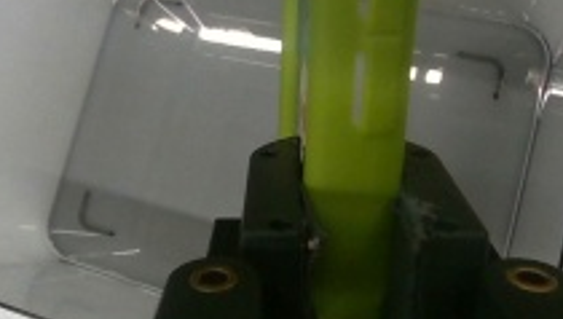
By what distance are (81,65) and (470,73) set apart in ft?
0.644

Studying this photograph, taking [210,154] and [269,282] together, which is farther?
[210,154]

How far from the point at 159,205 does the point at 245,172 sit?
48 mm

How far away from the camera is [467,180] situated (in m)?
0.262

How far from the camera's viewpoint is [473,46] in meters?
0.271

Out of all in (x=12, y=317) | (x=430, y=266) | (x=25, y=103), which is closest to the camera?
(x=430, y=266)

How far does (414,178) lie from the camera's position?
0.297 ft

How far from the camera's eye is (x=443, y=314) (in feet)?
0.253

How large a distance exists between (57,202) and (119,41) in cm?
9.2

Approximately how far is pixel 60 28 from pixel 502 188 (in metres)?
0.221

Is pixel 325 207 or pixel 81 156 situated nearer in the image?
pixel 325 207

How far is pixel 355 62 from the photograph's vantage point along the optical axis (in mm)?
79

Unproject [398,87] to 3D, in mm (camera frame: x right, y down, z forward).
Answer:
(16, -10, 80)

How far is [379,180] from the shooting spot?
0.084 metres

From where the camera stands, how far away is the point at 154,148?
300 millimetres

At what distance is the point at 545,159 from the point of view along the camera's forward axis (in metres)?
0.229

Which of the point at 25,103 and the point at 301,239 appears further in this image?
the point at 25,103

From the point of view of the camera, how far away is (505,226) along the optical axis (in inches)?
10.08

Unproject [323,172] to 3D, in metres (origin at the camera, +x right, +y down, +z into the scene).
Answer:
(0.006, 0.002, 0.085)

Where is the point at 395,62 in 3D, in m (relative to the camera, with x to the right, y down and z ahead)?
(0.015, -0.013, 0.079)

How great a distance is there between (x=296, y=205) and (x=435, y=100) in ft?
0.666

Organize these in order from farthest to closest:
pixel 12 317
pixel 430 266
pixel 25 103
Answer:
pixel 12 317 > pixel 25 103 > pixel 430 266
